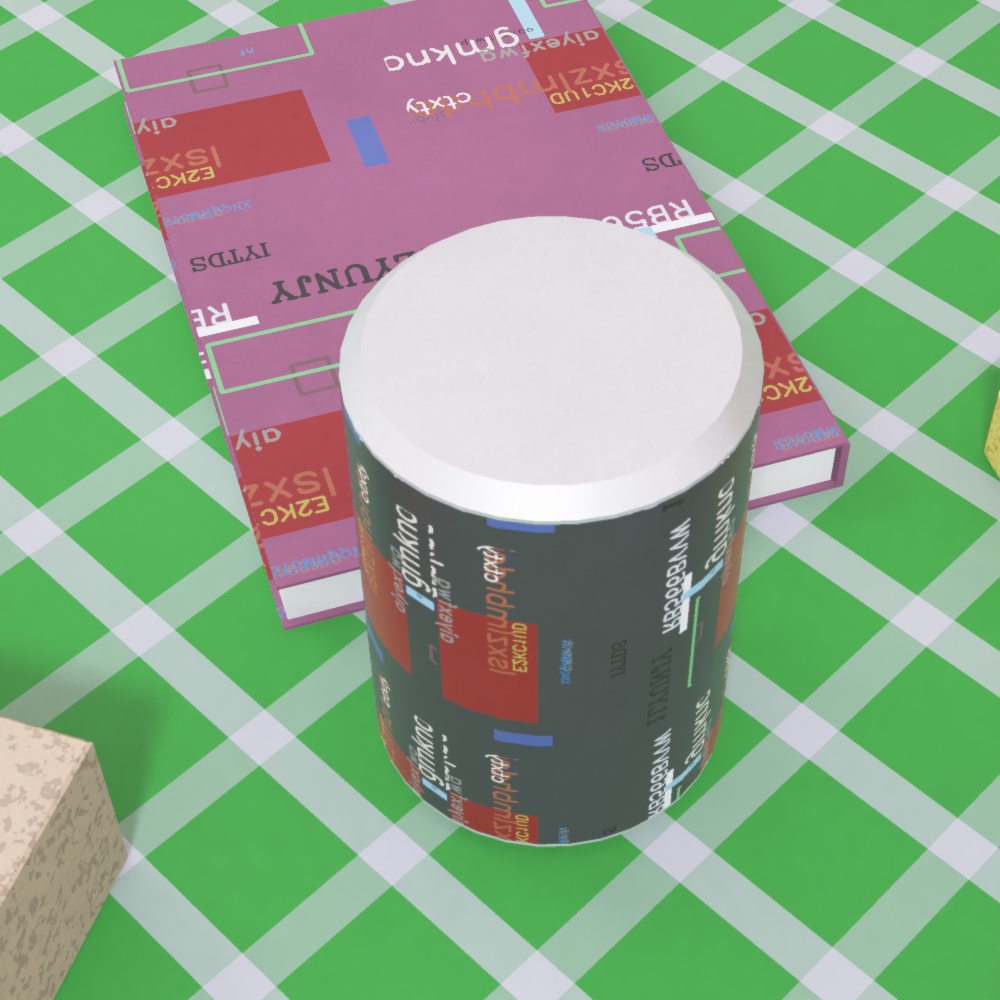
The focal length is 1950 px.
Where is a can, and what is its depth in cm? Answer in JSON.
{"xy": [550, 520], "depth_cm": 31.6}
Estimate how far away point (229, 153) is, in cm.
51.9
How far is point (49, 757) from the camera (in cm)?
36.2
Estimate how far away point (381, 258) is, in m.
0.491
